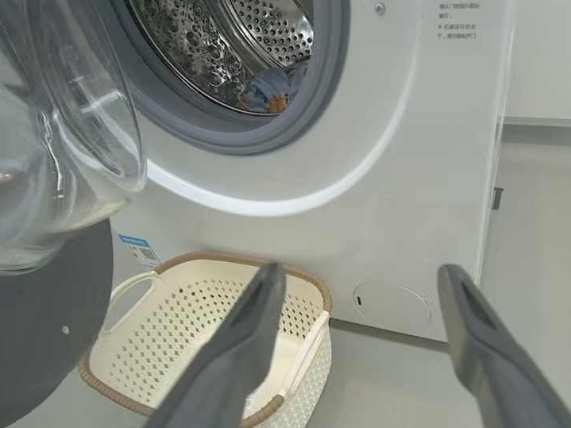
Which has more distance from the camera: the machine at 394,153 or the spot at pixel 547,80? spot at pixel 547,80
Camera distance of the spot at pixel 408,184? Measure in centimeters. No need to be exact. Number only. 36
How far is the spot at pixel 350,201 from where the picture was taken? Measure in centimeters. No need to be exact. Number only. 41
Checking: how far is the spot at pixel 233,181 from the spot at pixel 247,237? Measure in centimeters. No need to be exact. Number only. 8
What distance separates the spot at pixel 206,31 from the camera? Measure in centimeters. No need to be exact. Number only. 70
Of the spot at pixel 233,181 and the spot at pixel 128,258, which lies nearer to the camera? spot at pixel 233,181
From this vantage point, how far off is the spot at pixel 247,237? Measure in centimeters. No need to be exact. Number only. 52
